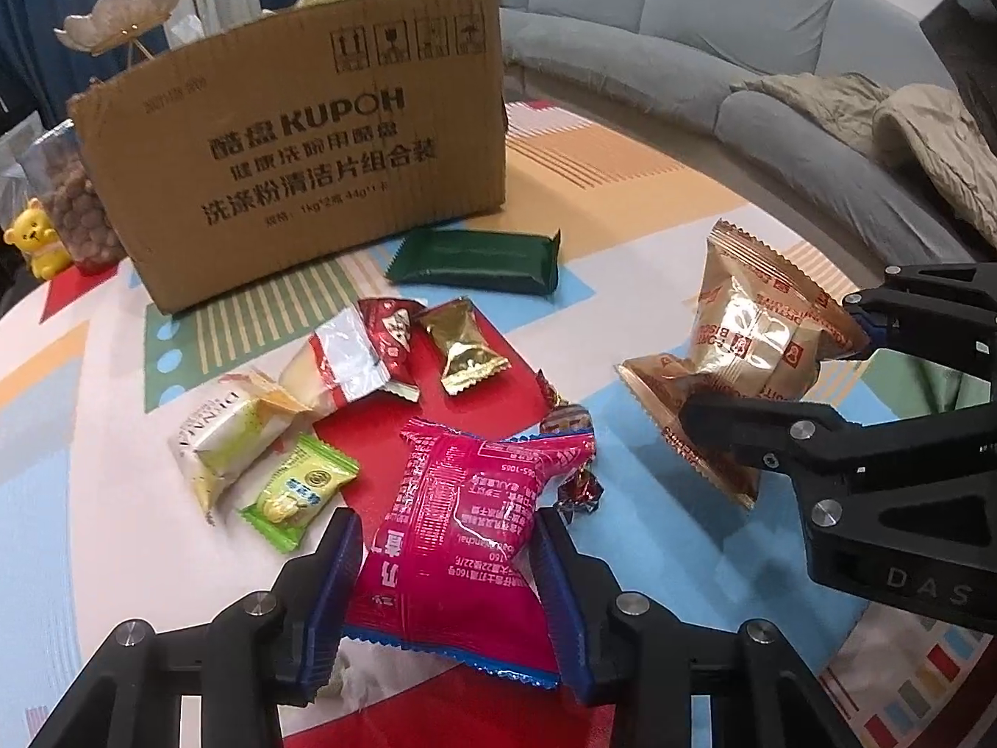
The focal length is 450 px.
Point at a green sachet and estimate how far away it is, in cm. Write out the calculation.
Location: (435, 257)
Opposite edges: (393, 259), (557, 263)
Apparent span = sqrt((557 - 393)**2 + (263 - 259)**2) = 164 px
Real span ~ 9.0 cm
Distance from the camera = focal length * real span / apparent span = 450 * 9.0 / 164 = 24.7 cm
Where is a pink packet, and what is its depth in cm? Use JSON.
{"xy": [440, 585], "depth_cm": 9.4}
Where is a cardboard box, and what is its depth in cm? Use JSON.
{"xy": [272, 144], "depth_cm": 19.1}
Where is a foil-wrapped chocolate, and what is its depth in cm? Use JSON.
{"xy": [766, 323], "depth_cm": 10.9}
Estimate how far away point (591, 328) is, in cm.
21.2
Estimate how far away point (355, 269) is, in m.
0.26
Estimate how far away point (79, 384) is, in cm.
22.3
